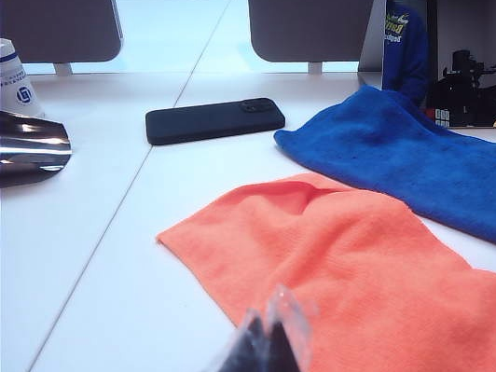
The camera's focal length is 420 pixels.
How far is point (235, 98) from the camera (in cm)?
59.9
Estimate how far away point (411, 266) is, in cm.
29.2
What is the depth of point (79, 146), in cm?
47.3
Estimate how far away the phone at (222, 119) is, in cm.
49.4
